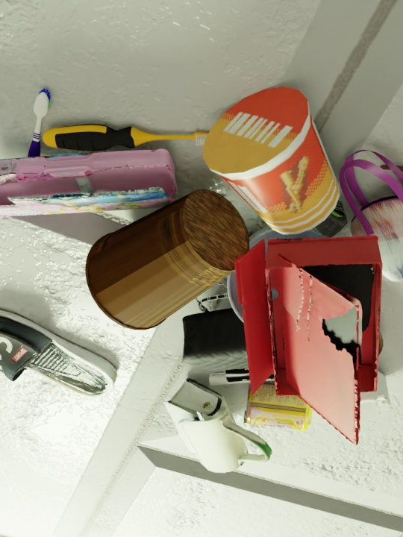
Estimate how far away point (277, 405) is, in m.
1.061
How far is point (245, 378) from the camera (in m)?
1.078
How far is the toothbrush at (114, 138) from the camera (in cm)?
78.5
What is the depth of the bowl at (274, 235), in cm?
87.5
